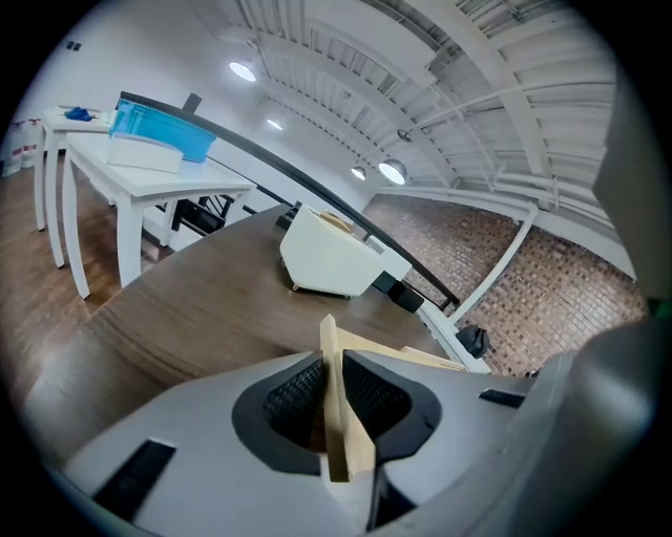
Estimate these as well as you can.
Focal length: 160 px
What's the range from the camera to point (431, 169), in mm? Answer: 3051 mm
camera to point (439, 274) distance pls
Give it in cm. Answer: 224.2 cm
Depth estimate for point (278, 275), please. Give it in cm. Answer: 29.9 cm
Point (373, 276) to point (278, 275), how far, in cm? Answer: 20.8 cm
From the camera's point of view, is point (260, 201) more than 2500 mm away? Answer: yep
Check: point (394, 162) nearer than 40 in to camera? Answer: nope
